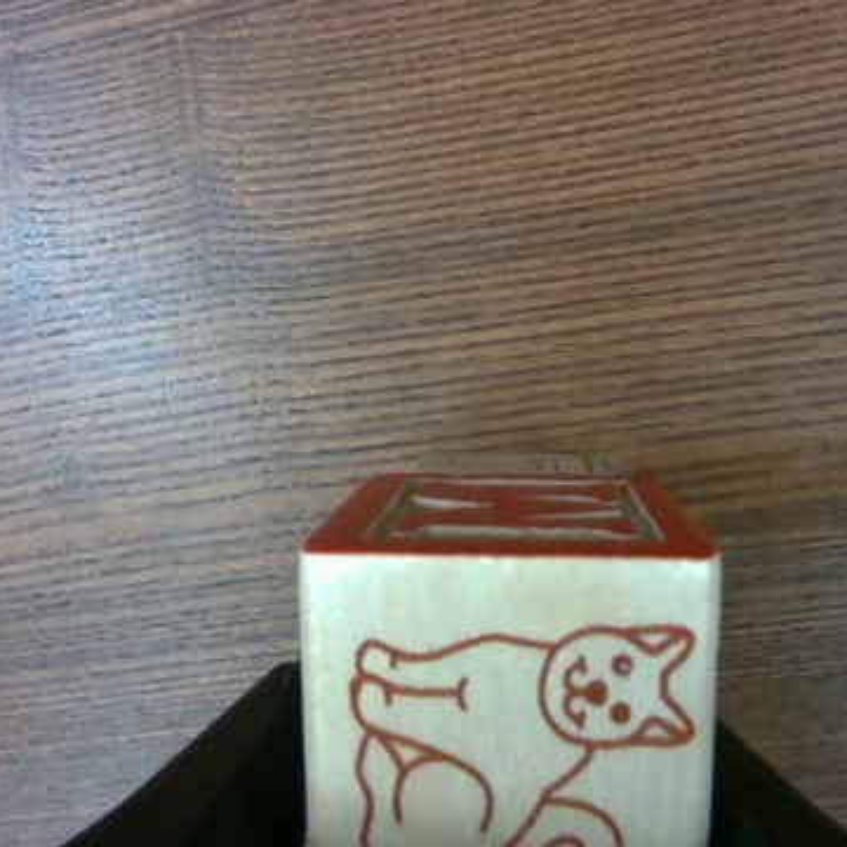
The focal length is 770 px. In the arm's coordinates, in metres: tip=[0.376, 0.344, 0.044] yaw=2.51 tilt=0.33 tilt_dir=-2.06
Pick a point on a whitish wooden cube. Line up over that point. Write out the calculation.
Whitish wooden cube: pixel (514, 591)
Spot straight below the gripper: (487, 570)
Gap right in the picture ≈ 0.005 m
Gap up in the picture ≈ 0.026 m, after correcting for the viewing angle (in raw pixels, the point is below the landing spot)
Picture right, in the arm's axes = (cos(yaw), sin(yaw)) = (cos(2.51), sin(2.51)) = (-0.807, 0.590)
Picture up, in the arm's axes = (-sin(yaw), cos(yaw)) = (-0.590, -0.807)
Move = gap right × picture right + gap up × picture up = 0.005 × (-0.807, 0.590) + 0.026 × (-0.590, -0.807) = (-0.019, -0.018) m
Goal = tip + move = (0.376, 0.344) + (-0.019, -0.018) = (0.357, 0.326) m
Length of the move = √((-0.019)² + (-0.018)²) = 0.026 m
Lined up before the move (within 0.02 m)? 0.026 ≥ 0.02, so no
